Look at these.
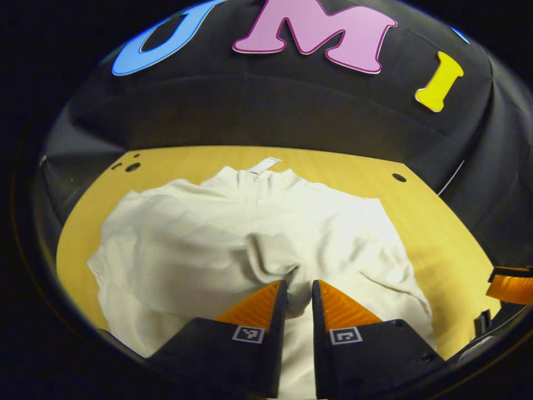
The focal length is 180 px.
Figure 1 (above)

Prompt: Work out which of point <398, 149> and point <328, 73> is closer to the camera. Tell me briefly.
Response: Point <328, 73>.

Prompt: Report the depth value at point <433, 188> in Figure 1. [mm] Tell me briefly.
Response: 544 millimeters from the camera.

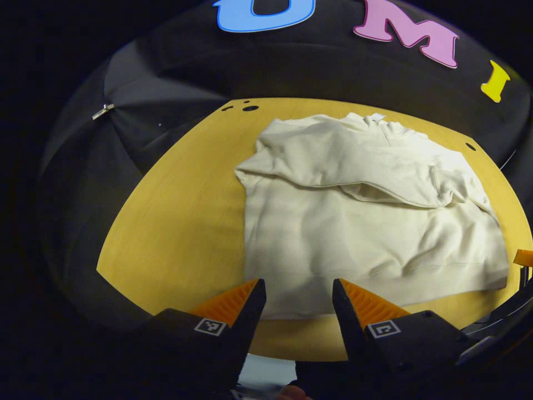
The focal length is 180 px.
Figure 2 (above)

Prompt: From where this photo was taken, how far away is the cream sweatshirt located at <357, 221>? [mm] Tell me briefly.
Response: Around 184 millimeters.

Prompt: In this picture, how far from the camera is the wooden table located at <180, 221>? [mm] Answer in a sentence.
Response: I'd estimate 244 millimeters.

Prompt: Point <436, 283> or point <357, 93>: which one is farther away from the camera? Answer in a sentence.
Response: It would be point <357, 93>.

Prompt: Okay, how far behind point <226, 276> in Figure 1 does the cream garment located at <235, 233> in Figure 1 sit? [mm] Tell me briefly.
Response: Around 64 millimeters deeper.

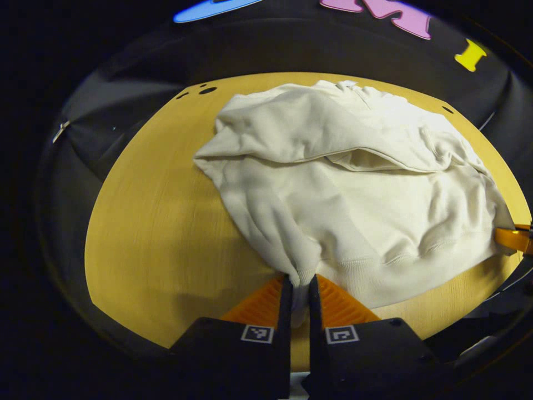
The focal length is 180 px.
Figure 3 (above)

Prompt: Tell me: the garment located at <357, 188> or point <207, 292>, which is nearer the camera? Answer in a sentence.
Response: It's point <207, 292>.

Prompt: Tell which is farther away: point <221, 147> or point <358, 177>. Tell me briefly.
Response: point <221, 147>

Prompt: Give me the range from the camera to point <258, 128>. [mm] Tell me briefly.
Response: Roughly 194 millimeters from the viewpoint.

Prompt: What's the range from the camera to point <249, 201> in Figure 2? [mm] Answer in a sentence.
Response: I'd say 238 millimeters.

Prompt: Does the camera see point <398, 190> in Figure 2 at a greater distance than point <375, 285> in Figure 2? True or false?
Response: True

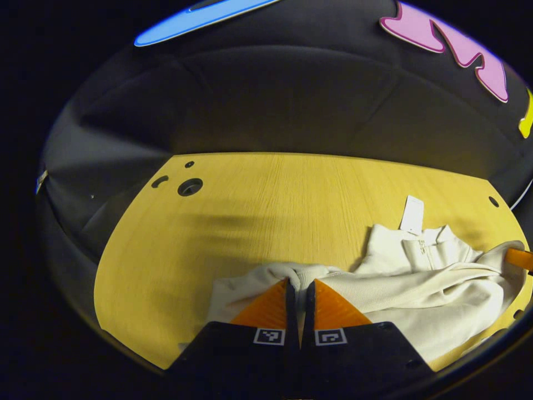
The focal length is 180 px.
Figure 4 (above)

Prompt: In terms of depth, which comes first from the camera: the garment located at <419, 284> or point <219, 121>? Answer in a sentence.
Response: The closer one is the garment located at <419, 284>.

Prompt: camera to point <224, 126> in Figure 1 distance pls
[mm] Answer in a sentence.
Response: Point <224, 126> in Figure 1 sits about 451 millimeters away.

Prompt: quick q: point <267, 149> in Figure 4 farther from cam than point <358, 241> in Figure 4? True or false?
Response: True

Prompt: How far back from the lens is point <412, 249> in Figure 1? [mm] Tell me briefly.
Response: 245 millimeters.

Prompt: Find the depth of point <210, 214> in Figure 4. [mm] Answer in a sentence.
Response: It's roughly 271 millimeters from the lens.

